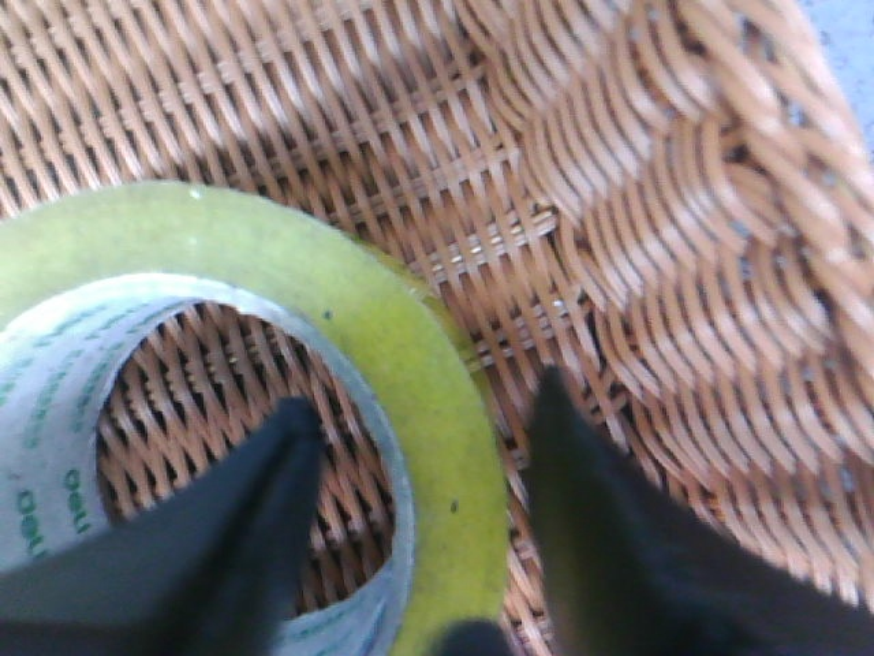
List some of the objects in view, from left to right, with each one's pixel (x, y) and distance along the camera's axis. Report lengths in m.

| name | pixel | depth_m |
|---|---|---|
| yellow tape roll | [86, 276] | 0.112 |
| brown wicker basket | [667, 204] | 0.124 |

